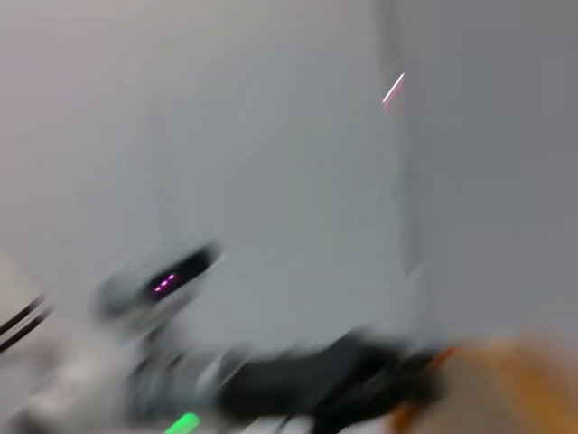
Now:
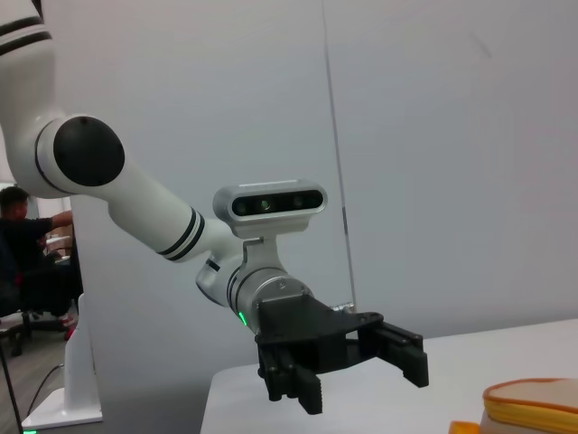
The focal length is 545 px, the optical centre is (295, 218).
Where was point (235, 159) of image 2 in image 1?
[61, 217]
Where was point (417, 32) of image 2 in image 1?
[239, 90]
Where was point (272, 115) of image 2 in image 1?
[100, 170]
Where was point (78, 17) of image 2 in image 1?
out of view
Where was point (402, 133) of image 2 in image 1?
[233, 183]
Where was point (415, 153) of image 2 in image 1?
[247, 201]
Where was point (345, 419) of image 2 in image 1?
out of view
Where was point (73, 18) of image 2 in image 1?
out of view
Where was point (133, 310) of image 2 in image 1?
out of view
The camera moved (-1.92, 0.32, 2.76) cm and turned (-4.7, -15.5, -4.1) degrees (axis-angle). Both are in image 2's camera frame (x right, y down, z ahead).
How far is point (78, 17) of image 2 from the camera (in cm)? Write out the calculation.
Same point in image 1: out of view, so can't triangulate
Estimated depth ≈ 80.3 cm
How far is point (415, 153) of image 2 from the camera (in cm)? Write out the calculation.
Same point in image 1: (247, 201)
Lens distortion: small
Corrected for the turn = (247, 201) rotated by (4.7, 15.5, 4.1) degrees = (399, 157)
Shift in x = 399 − 415 = -16 px
Pixels from centre = 399 − 295 = 104 px
Depth = (focal length × move right − pixels from centre × move ahead) / shift = (545 × (-1.92) − 104 × 2.76) / (-16) = (-1046.4 − 287.04) / (-16) = -1333.44 / (-16) = 83.3 cm
